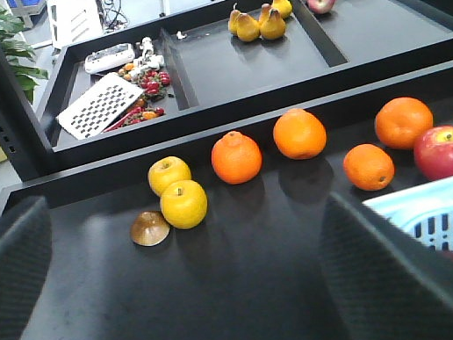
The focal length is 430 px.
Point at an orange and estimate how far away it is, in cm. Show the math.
Position in the image: (405, 118)
Endpoints: (383, 143), (421, 102)
Span in the image = √((421 - 383)² + (143 - 102)²) = 56 px
Real span ≈ 9.2 cm
Distance = focal length × real span / span in the image = 430 × 9.2 / 56 = 70.6 cm
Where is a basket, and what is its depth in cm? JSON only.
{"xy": [436, 212], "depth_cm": 48.8}
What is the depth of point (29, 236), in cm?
10.5
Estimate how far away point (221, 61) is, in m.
1.275
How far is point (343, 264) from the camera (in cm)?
10.8
